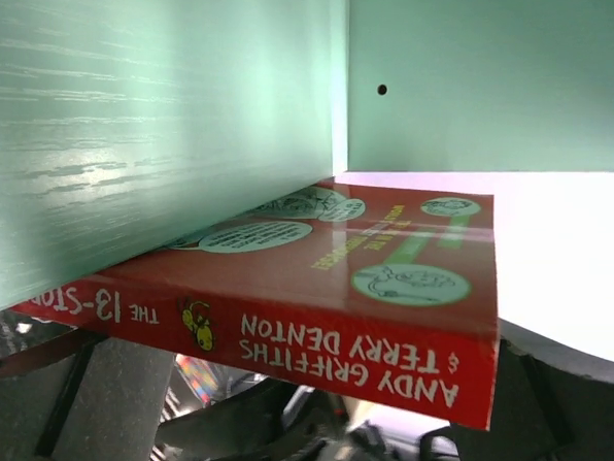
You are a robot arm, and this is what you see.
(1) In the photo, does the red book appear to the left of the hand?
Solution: no
